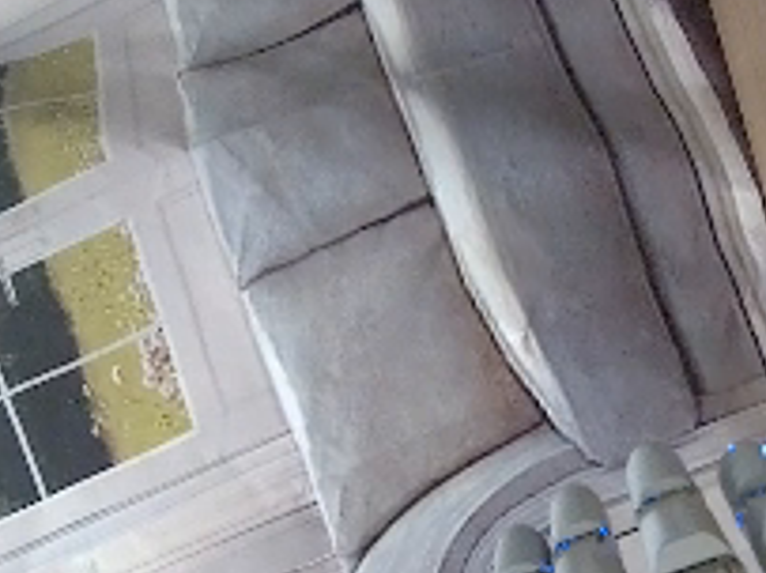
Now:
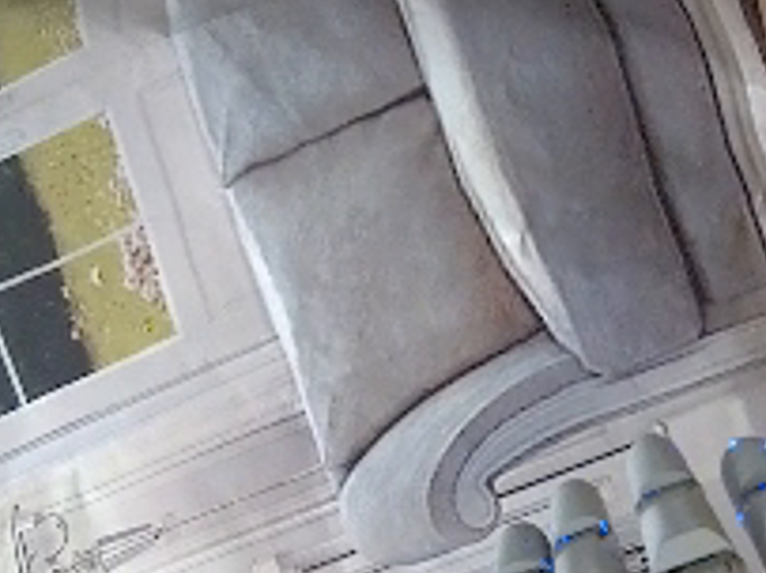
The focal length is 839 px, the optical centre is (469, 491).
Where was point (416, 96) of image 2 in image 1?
[422, 203]
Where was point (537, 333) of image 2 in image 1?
[540, 425]
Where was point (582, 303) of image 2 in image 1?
[583, 396]
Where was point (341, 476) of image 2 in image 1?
[353, 564]
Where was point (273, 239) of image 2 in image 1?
[286, 338]
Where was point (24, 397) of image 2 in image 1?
[44, 491]
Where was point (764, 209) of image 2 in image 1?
[753, 306]
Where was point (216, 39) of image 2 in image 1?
[232, 152]
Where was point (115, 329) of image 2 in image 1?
[133, 425]
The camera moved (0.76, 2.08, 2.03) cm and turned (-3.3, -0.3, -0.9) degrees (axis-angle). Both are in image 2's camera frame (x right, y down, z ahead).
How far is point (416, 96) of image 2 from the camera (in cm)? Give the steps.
Match in image 1: (422, 203)
Lens distortion: small, but non-square pixels can throw off triangulation
Estimated depth: about 54.4 cm
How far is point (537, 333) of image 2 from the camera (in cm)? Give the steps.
Match in image 1: (540, 425)
Lens distortion: small, but non-square pixels can throw off triangulation
Estimated depth: about 53.8 cm
